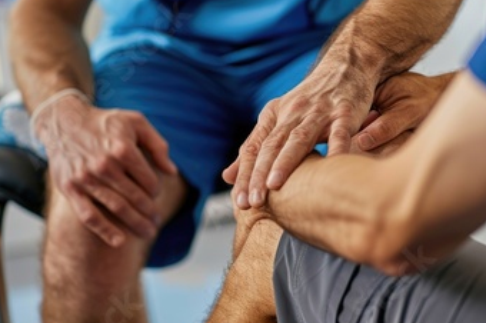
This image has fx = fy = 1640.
Now determine: point column 326, row 97 or point column 56, row 302, which is farther from the camera? Answer in a sentence.
Answer:
Point column 56, row 302 lies farther out.
How far does the blue shorts at column 192, row 119 lie from the point of view of this shot, in m? Answer in a sentence.
Answer:
Its depth is about 2.29 m.
distance from camera to point column 67, row 232, in m? Answer in a sentence.
Answer:
It's 2.19 m away.
Guess how far point column 135, row 303 is from the lens. Give it in m. Answer in a sentence.
Answer:
It's about 2.28 m away.
